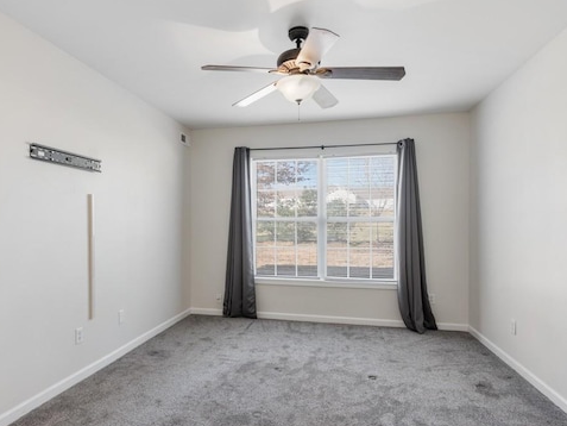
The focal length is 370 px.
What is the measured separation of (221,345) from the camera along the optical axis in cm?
356

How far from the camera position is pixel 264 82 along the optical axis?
131 inches

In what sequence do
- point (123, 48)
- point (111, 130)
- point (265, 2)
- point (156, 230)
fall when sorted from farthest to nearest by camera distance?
1. point (156, 230)
2. point (111, 130)
3. point (123, 48)
4. point (265, 2)

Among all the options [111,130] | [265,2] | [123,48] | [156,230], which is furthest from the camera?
[156,230]

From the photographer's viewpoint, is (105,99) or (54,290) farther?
(105,99)

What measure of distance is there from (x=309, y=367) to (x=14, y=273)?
2336 mm

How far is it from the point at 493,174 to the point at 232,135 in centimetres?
295

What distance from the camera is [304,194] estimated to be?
471 cm

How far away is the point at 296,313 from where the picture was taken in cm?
460

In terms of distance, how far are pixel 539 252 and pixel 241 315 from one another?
3132 mm

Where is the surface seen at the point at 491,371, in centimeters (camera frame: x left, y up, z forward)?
(-169, -130, 310)

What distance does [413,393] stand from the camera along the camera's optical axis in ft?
8.80

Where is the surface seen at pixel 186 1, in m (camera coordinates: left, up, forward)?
(0.56, 1.20, 2.10)

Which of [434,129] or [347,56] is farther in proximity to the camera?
[434,129]

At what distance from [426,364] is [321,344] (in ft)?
3.18

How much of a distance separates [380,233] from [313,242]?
0.82 meters

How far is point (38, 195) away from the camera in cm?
234

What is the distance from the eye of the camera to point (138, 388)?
101 inches

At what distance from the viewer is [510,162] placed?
11.0 feet

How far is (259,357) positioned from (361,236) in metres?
2.02

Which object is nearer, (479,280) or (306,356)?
(306,356)

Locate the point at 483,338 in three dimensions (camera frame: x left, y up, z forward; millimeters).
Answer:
(-2003, -1276, 3844)

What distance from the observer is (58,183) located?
2516 mm
